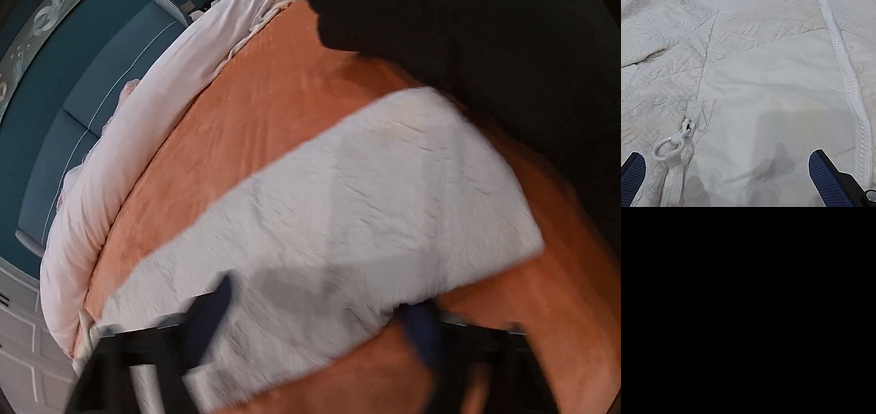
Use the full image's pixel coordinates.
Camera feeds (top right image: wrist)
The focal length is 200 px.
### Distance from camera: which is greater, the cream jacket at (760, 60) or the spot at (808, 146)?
The cream jacket at (760, 60)

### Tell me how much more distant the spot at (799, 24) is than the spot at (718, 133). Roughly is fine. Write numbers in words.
Nine centimetres

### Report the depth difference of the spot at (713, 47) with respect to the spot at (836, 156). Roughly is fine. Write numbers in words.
Nine centimetres

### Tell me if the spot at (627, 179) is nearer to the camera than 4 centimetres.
No

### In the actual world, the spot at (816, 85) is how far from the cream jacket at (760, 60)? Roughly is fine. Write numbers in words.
Seven centimetres

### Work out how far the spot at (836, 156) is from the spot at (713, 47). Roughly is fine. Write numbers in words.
Eighteen centimetres

